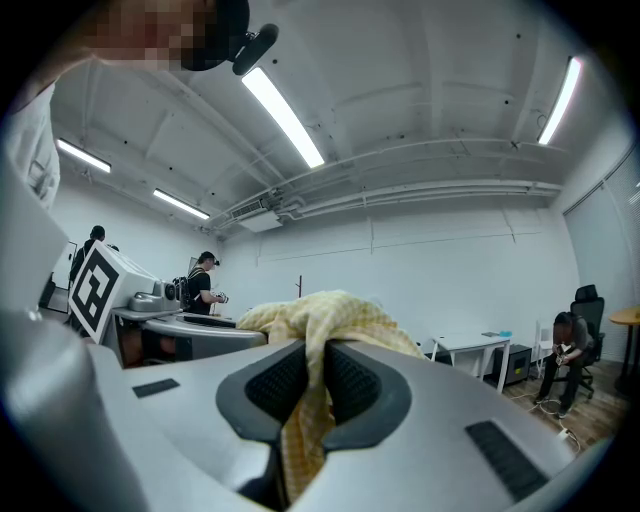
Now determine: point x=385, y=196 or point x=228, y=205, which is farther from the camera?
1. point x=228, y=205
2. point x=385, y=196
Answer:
1. point x=228, y=205
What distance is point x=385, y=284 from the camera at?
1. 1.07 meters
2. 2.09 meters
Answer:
2. 2.09 meters
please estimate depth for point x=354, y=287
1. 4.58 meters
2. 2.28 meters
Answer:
2. 2.28 meters
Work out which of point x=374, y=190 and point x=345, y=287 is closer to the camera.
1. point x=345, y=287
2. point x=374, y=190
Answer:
2. point x=374, y=190
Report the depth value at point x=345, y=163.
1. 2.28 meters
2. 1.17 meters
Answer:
1. 2.28 meters
